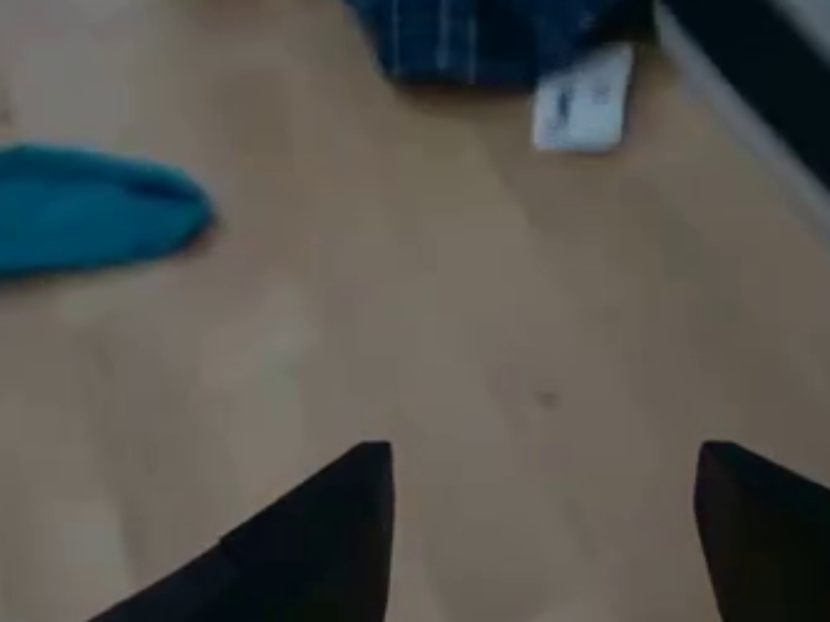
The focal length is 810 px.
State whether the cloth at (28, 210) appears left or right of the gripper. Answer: left
